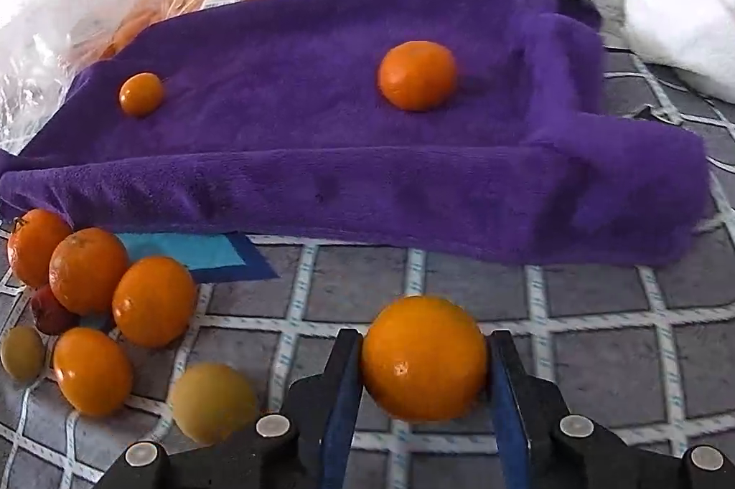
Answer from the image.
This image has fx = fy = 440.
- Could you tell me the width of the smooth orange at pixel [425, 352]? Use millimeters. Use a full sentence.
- The estimated width of the smooth orange at pixel [425, 352] is 30 millimeters.
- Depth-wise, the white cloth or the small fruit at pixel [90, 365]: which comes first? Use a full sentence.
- Of the white cloth and the small fruit at pixel [90, 365], the lower depth value goes to the small fruit.
